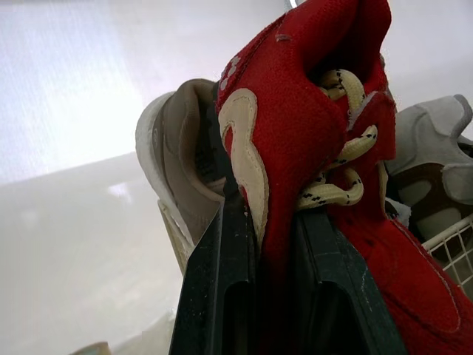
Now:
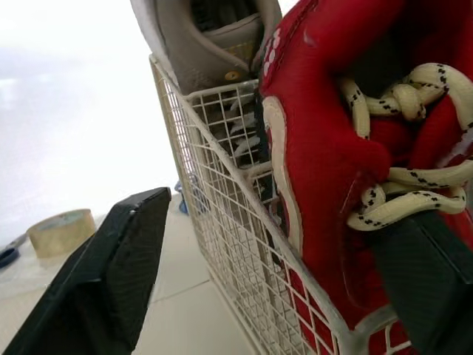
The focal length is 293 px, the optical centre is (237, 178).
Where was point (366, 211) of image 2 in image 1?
on the gripper
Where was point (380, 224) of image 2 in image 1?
on the gripper
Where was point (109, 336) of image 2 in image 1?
on the gripper
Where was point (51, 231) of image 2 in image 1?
out of view
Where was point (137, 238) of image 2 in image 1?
on the gripper
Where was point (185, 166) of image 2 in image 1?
hidden
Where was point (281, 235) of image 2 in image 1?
on the gripper
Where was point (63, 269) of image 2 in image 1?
on the gripper
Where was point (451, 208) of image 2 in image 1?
on the gripper
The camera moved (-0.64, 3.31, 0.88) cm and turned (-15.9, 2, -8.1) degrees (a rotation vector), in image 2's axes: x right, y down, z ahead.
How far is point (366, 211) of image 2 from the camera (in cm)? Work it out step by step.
In image 1: it moves with the camera, so can't triangulate
Depth by eye ≈ 7.3 cm
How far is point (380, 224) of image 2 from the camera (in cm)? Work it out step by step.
In image 1: it moves with the camera, so can't triangulate
Depth by eye ≈ 7.1 cm
